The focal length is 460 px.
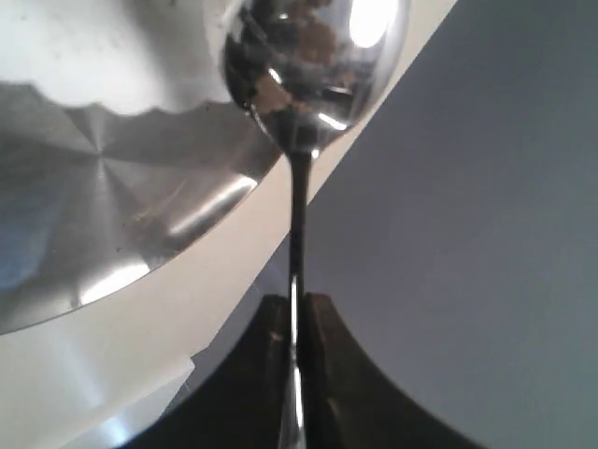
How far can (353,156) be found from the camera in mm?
481

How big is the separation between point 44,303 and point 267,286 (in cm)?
35.3

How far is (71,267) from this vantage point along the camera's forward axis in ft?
0.940

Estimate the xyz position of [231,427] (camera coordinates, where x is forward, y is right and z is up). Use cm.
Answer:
(6.3, -0.9, -3.0)

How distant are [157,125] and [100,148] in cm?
3.0

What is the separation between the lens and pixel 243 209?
40.8 cm

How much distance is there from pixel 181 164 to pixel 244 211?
0.140 meters

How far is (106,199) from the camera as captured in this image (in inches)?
10.30

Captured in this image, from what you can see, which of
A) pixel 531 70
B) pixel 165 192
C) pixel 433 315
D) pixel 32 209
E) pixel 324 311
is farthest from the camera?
pixel 433 315

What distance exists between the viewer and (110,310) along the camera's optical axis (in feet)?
1.284

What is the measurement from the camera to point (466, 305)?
0.455 m

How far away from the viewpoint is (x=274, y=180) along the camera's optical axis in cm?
40.5

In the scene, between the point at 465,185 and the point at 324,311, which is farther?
the point at 465,185

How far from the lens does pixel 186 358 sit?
0.701m

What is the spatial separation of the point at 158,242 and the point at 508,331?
33.2cm

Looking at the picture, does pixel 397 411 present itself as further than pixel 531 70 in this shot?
No

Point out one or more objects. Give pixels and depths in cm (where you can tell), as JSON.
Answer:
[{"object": "silver spoon", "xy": [299, 65]}, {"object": "round shiny steel plate", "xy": [113, 215], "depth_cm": 27.7}]

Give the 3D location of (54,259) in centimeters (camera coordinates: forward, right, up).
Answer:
(27.1, -14.2, -3.2)
